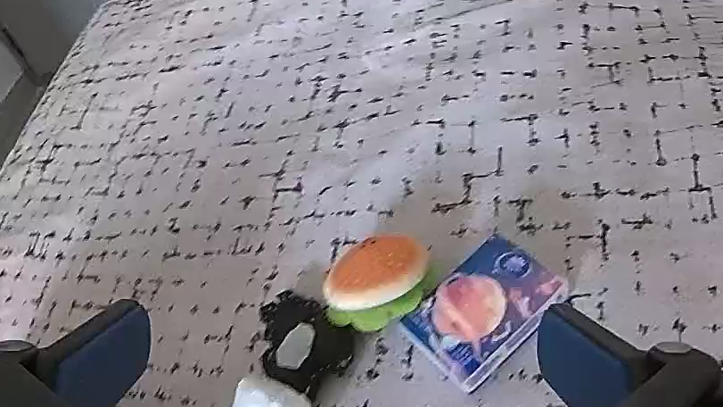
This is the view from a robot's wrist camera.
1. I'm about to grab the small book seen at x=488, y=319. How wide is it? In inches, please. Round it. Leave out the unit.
3
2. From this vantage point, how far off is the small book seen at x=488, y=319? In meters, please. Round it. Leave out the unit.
0.30
